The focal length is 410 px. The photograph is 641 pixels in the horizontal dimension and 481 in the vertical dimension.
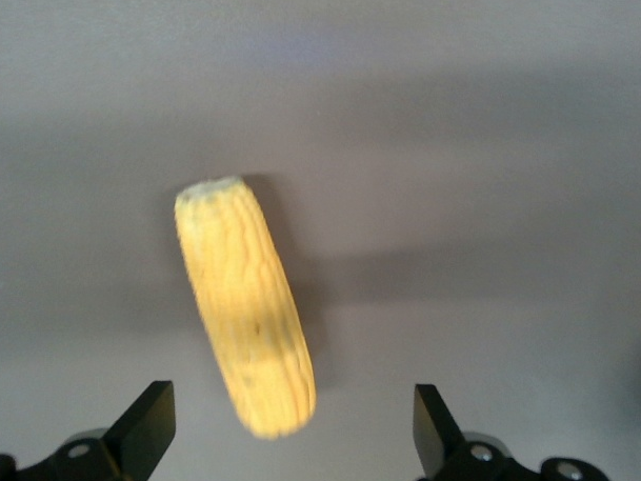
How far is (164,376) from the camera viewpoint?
272 millimetres

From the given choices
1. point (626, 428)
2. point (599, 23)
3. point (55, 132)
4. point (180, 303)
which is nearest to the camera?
point (599, 23)

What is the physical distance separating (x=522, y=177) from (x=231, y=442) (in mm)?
265

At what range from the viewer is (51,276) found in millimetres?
240

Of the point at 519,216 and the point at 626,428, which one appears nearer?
the point at 519,216

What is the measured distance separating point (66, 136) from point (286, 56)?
119 millimetres

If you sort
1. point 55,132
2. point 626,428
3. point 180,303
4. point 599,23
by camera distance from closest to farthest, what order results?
point 599,23 < point 55,132 < point 180,303 < point 626,428

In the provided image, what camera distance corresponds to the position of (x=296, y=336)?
0.222m

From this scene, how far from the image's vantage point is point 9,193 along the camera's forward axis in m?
0.219

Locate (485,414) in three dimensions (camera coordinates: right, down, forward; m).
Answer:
(0.118, 0.124, 0.285)

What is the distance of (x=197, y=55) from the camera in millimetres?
191

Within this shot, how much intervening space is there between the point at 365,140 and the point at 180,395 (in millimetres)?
210

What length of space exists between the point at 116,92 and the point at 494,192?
0.651ft

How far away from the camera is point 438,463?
0.115 m

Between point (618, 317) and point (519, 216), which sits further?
point (618, 317)

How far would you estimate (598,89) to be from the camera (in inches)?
7.70

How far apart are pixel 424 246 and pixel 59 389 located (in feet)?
0.859

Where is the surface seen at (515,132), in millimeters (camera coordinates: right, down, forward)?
(99, -55, 204)

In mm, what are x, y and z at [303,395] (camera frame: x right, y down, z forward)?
(-10, 89, 234)

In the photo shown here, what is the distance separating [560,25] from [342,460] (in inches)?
12.05

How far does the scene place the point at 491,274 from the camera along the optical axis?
23.9 cm

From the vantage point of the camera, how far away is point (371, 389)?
276mm

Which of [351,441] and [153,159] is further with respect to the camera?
[351,441]
